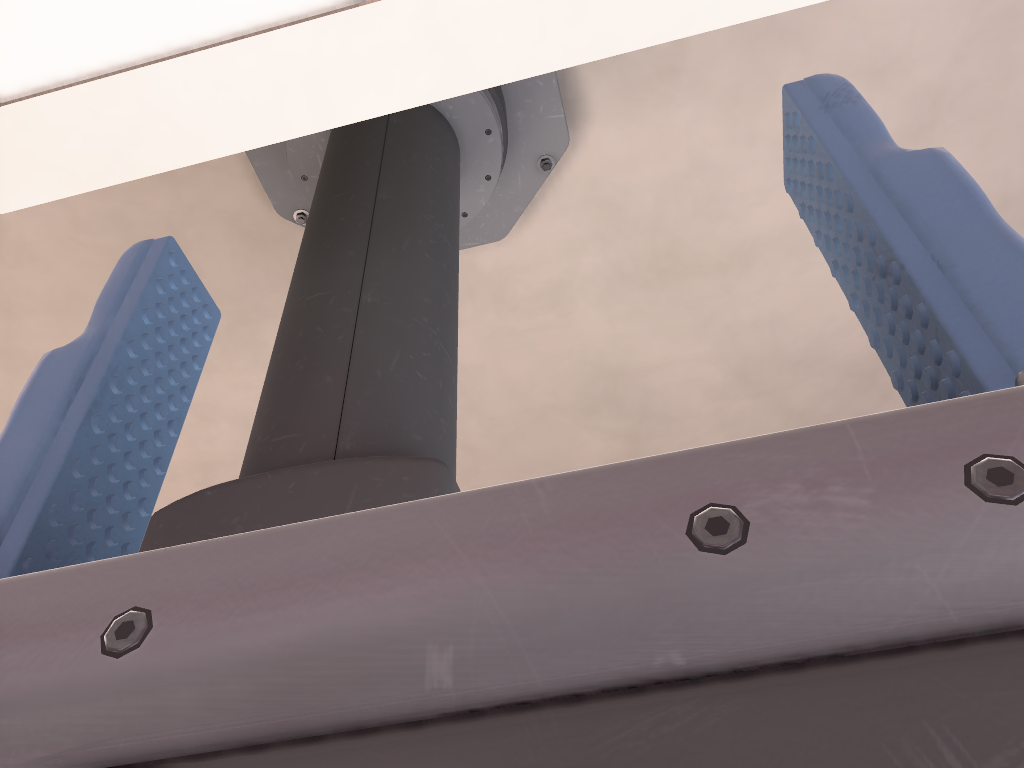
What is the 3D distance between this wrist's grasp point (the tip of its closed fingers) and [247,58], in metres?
0.276

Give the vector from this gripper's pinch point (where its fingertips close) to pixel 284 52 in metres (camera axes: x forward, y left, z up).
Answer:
(0.221, 0.097, 0.119)

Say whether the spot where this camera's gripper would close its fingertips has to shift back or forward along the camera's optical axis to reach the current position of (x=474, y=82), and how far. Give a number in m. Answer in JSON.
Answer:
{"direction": "forward", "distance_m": 0.234}

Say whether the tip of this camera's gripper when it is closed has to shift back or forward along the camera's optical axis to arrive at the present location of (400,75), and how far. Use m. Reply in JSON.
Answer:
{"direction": "forward", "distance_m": 0.230}

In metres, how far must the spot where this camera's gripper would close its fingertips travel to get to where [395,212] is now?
0.682

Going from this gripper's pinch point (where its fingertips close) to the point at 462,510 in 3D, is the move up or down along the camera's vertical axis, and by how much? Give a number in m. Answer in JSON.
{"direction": "down", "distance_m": 0.043}

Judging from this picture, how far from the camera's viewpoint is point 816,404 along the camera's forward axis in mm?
1613

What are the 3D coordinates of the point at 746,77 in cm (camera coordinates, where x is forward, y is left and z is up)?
(115.4, -33.1, 43.2)

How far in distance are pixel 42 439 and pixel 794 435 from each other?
100 millimetres

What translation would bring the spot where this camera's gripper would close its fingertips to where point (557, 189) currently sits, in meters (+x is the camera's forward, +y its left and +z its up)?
(1.113, -0.077, 0.268)

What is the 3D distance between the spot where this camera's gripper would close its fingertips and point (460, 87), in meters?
0.260

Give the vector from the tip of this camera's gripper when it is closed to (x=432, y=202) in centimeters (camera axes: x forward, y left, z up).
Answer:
(71.2, 7.7, 15.9)

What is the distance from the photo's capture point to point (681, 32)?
37.3cm

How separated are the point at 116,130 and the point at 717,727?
424 millimetres

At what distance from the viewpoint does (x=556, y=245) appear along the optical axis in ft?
4.377

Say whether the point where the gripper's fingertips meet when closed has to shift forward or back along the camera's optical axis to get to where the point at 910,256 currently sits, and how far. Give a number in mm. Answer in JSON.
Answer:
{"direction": "back", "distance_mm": 52}

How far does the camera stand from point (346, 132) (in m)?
0.952

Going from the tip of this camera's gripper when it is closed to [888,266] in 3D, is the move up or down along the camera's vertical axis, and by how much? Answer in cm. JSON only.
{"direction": "down", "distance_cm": 1.8}

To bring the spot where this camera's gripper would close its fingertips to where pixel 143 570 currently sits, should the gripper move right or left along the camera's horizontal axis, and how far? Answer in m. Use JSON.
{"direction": "left", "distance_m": 0.027}

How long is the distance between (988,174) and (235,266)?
120.4 cm
